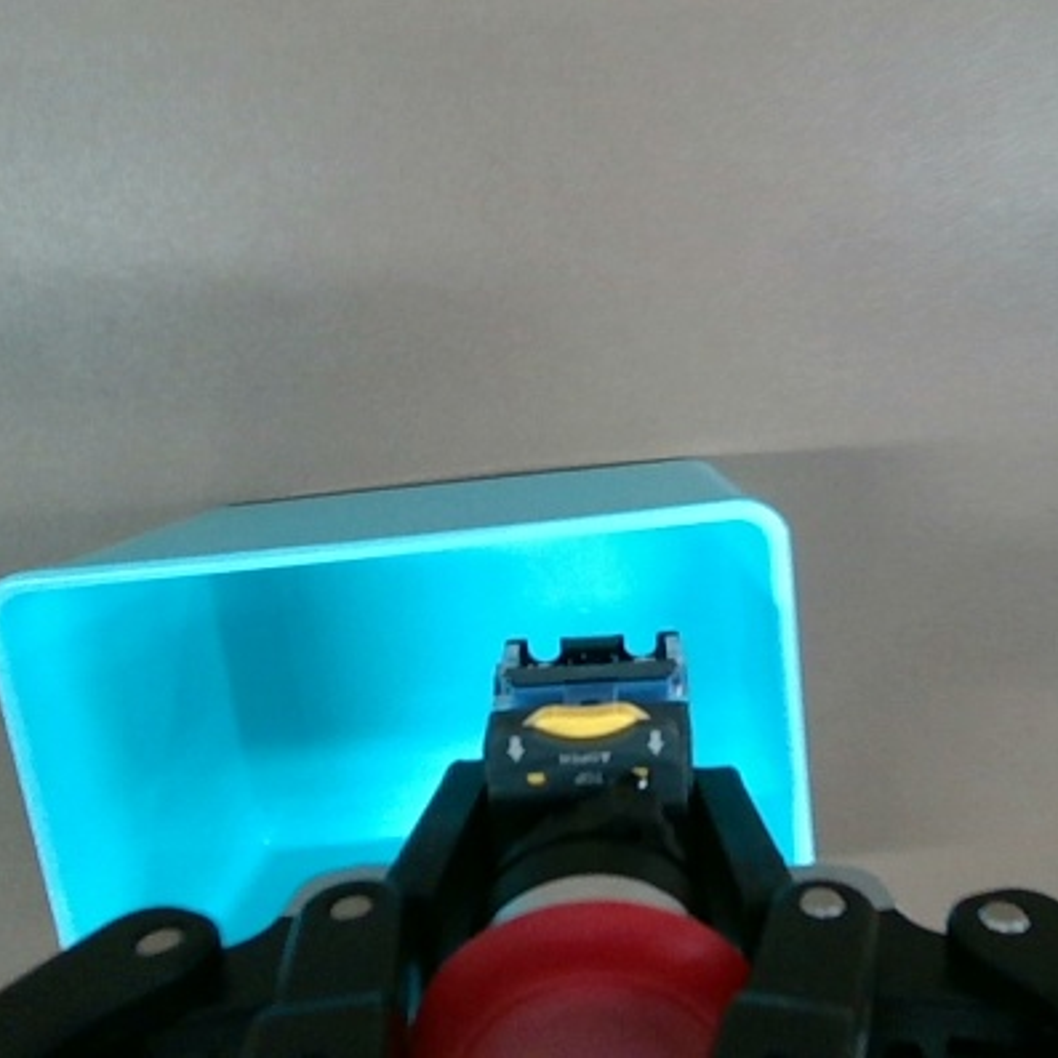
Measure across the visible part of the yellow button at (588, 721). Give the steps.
Real size ~ 1.7 cm
Endpoints: (526, 724), (648, 719)
Size in pixels = sqrt((648 - 526)**2 + (724 - 719)**2) = 122 px
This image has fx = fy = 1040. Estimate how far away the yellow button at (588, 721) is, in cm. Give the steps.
Depth = focal length * real size / size in pixels = 1040 * 1.7 / 122 = 14.5 cm
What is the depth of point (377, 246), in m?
0.241
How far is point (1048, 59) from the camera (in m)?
0.238
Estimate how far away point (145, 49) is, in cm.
23.2
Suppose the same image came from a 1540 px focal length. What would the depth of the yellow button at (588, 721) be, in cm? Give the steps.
Depth = focal length * real size / size in pixels = 1540 * 1.7 / 122 = 21.5 cm
